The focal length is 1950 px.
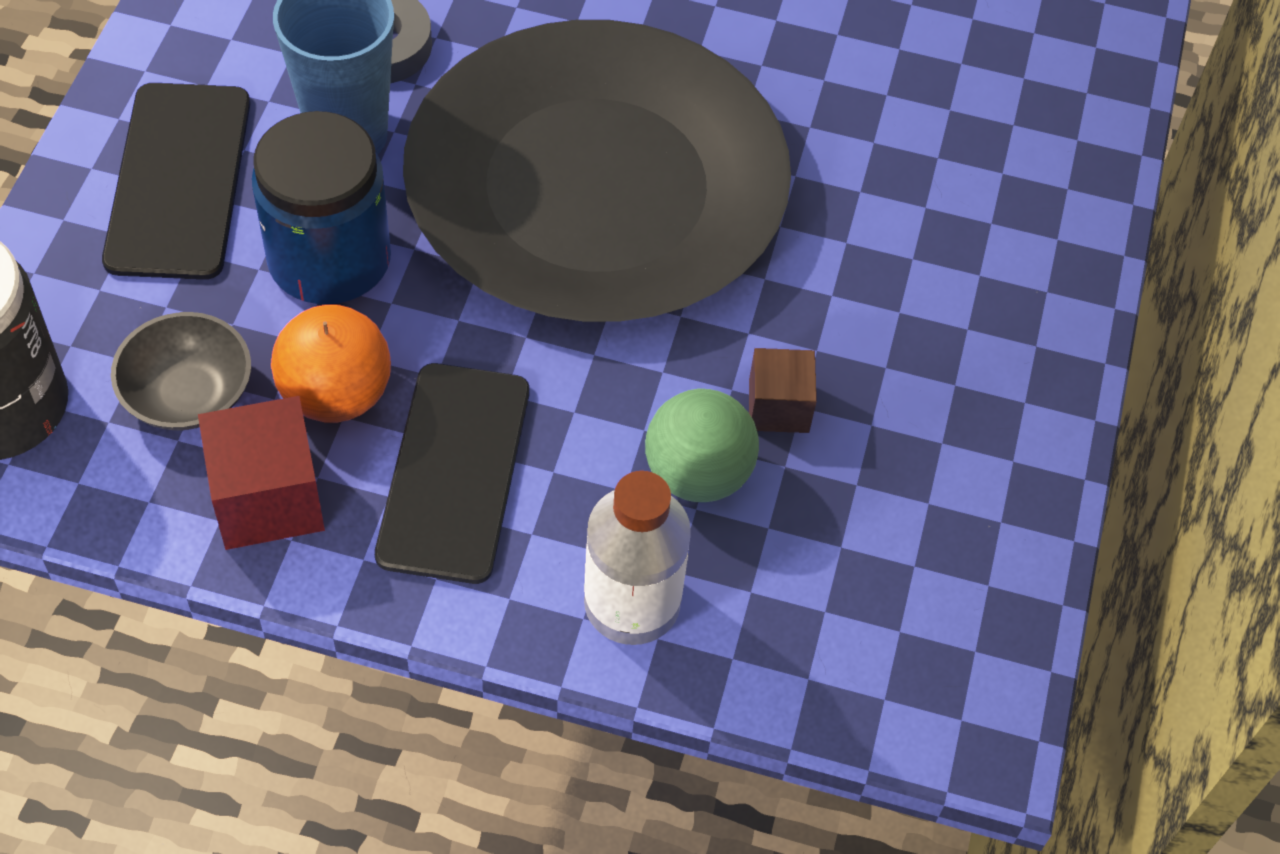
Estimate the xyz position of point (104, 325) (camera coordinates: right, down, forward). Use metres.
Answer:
(-0.332, -0.063, 1.212)

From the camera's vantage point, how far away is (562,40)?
1.33 meters

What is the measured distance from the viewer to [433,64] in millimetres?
1337

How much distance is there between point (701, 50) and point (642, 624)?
17.08 inches

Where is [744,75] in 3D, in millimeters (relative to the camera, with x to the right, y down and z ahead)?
(72, -242, 1345)

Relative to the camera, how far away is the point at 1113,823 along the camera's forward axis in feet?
3.86

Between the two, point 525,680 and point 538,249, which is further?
point 538,249

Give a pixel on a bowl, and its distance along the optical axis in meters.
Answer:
[180, 369], 1.192 meters

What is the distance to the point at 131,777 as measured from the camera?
6.159 ft

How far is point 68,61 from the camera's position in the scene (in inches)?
92.44

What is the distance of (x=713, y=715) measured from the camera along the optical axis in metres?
1.09

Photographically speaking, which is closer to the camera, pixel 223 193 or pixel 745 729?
pixel 745 729

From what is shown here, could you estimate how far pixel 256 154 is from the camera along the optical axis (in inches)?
45.56

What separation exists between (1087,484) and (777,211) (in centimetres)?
26.1

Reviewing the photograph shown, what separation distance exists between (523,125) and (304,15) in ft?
0.53

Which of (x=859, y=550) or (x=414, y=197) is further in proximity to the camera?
(x=414, y=197)

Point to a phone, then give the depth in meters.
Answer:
[177,181], 1.263 meters

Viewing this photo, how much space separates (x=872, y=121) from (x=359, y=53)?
35.8 centimetres

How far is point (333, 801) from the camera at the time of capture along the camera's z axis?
1874 mm
